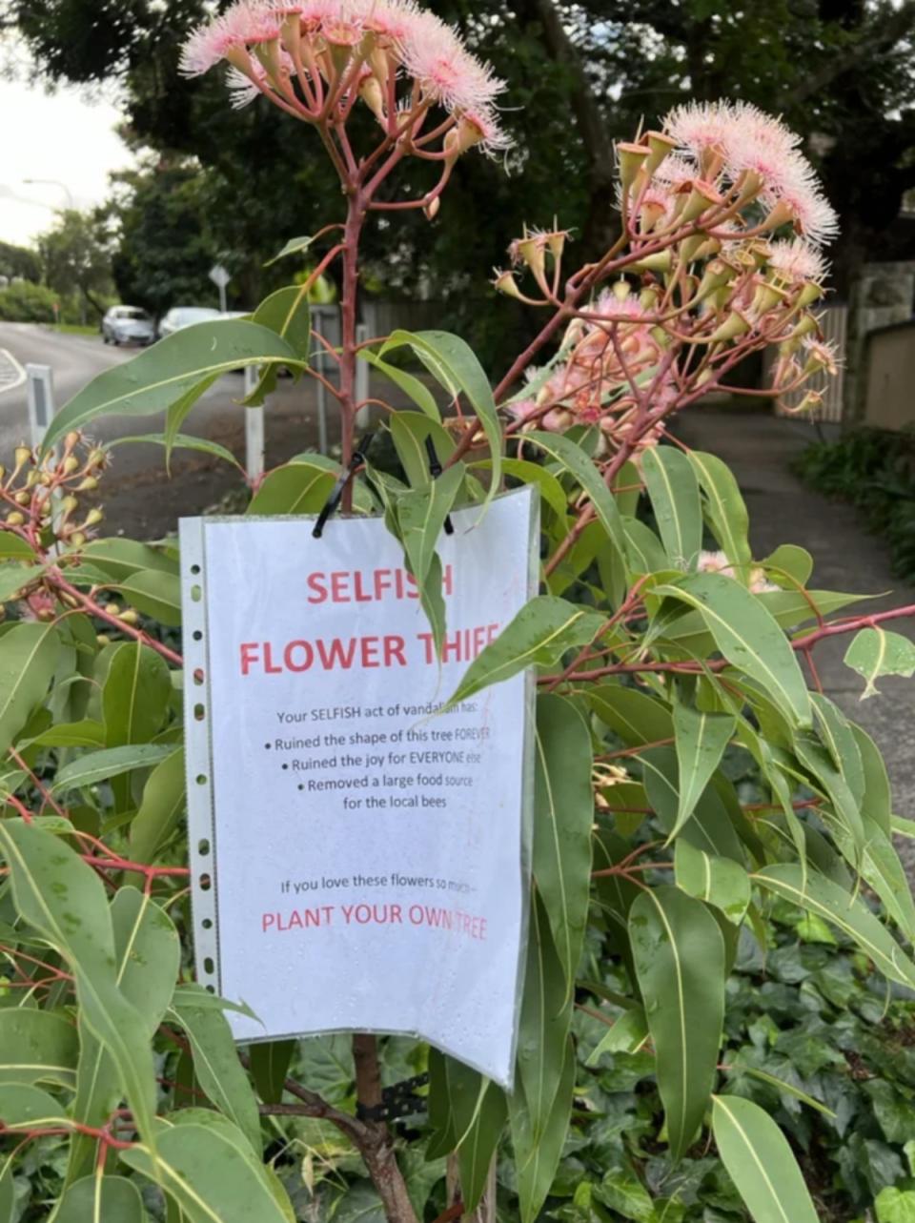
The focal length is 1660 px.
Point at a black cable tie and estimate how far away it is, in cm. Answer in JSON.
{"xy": [341, 485], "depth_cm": 96.0}
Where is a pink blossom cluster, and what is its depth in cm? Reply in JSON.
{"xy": [686, 275], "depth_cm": 98.5}
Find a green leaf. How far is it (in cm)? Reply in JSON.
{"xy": [563, 825], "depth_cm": 94.8}
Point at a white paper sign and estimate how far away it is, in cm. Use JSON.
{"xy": [357, 778], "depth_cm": 97.7}
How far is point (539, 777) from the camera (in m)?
0.964
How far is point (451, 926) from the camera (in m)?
0.983
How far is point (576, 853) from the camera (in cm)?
93.9
